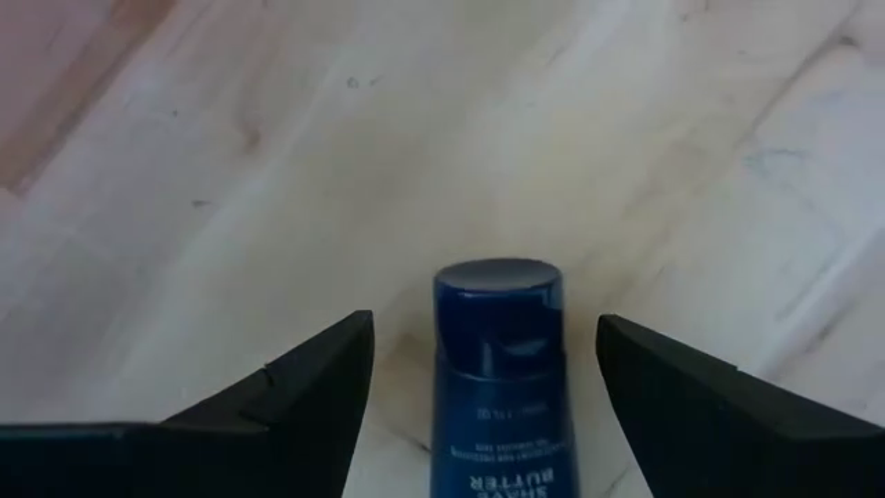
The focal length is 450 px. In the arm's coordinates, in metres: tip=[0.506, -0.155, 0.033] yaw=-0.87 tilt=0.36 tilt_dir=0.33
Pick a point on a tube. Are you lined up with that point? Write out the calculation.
Tube: at (494, 374)
Where the gripper would land: (487, 332)
Gap right in the image ~ -0.001 m
Gap up in the image ~ -0.006 m
Image right, in the arm's axes = (cos(yaw), sin(yaw)) = (cos(-0.87), sin(-0.87)) = (0.645, -0.764)
Image up, in the arm's axes = (-sin(yaw), cos(yaw)) = (0.764, 0.645)
Move = gap right * image right + gap up * image up = -0.001 * (0.645, -0.764) + (-0.006) * (0.764, 0.645) = (-0.005, -0.003) m
New position = tip + move = (0.506, -0.155) + (-0.005, -0.003) = (0.501, -0.158) m
Distance to move = sqrt((-0.005)**2 + (-0.003)**2) = 0.006 m
Lined up (within 0.02 m)? 0.006 < 0.02, so yes
